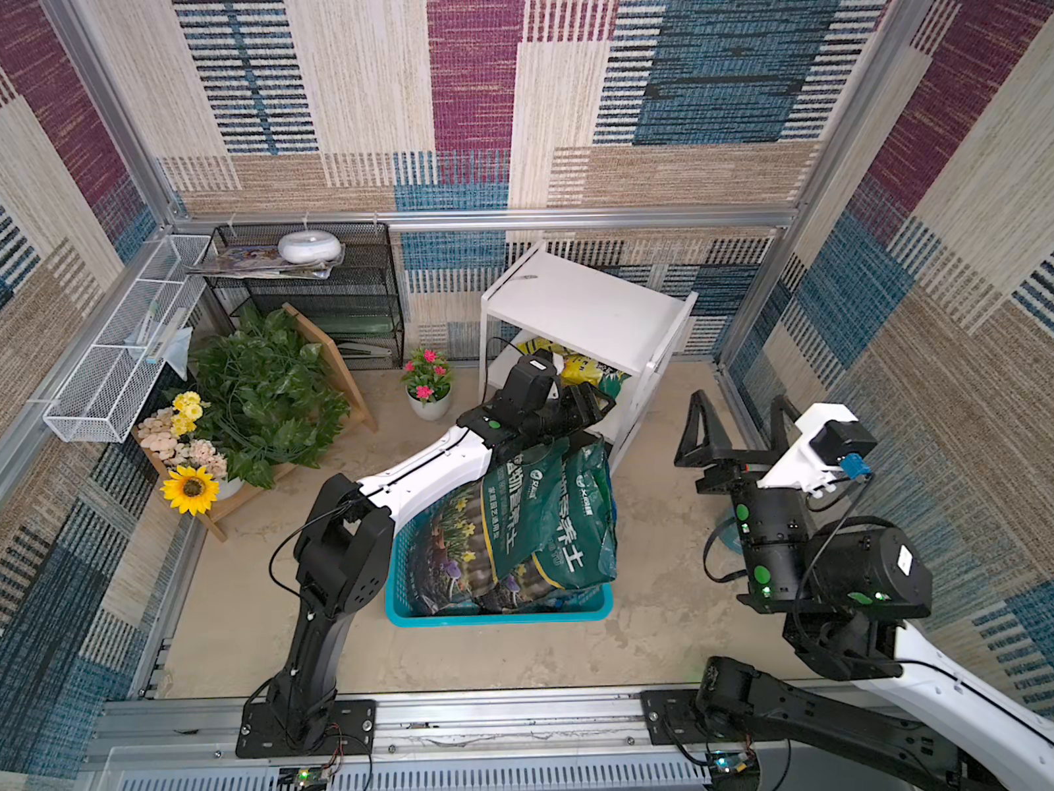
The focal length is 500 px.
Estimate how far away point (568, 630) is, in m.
0.838
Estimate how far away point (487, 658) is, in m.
0.815
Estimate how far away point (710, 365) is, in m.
1.239
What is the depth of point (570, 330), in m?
0.801
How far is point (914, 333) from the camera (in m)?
0.736
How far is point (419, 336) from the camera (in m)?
1.205
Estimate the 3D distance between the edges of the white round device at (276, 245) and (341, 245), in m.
0.115
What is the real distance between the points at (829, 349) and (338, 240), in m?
0.921
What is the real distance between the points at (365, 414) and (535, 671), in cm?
57.3
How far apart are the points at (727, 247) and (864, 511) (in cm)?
55.9
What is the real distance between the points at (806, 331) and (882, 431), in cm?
25.6
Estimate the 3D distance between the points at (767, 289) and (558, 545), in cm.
79.1
